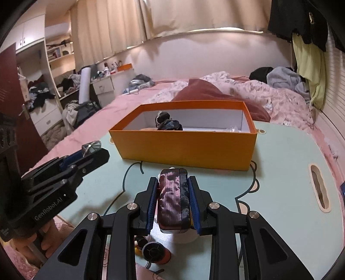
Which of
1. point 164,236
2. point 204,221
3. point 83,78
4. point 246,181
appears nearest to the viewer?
point 204,221

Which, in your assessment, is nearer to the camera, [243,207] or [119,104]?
[243,207]

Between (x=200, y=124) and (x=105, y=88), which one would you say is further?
(x=105, y=88)

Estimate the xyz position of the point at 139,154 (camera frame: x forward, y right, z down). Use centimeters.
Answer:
(22.8, -5.8, 2.4)

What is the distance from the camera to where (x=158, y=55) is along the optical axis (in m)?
1.292

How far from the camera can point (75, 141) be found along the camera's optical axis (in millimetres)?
723

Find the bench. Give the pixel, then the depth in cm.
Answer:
(280, 183), 14.1 cm

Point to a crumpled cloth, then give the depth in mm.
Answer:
(167, 124), 241 mm

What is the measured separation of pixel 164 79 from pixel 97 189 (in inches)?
58.64

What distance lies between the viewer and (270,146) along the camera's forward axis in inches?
8.16

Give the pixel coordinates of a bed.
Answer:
(97, 120)

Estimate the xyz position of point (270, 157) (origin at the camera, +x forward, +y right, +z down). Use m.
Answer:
(0.187, 0.173, 0.028)

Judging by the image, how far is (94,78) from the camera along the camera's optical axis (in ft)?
5.023

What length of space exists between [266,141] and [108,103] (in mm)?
1643

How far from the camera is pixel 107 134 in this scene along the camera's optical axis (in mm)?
371

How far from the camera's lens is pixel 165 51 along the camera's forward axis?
1232 millimetres

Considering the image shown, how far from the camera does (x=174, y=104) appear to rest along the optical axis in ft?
0.942

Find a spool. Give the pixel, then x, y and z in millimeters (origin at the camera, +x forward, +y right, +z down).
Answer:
(156, 252), at (87, -14, 101)

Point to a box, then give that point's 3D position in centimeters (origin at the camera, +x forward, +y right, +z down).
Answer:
[183,148], at (18.9, 1.5, 1.3)

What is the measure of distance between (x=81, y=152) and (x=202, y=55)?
1.371 m

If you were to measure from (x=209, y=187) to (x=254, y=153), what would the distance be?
10.9cm

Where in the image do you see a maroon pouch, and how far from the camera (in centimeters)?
(172, 200), 9.2 centimeters

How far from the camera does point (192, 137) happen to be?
17.2 cm
